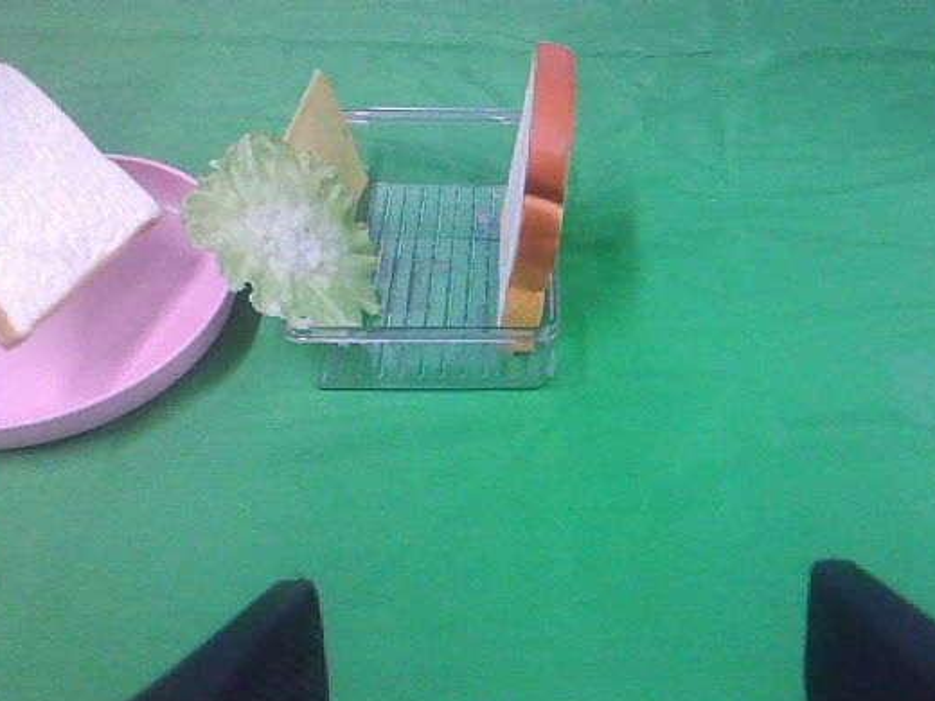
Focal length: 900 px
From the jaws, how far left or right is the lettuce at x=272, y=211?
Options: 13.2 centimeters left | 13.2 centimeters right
13.2 centimeters left

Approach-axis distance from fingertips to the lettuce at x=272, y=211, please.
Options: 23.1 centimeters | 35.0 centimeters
35.0 centimeters

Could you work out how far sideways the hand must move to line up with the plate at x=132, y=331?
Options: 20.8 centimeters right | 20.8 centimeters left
20.8 centimeters left

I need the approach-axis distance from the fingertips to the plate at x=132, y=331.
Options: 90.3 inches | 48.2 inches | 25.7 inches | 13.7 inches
13.7 inches

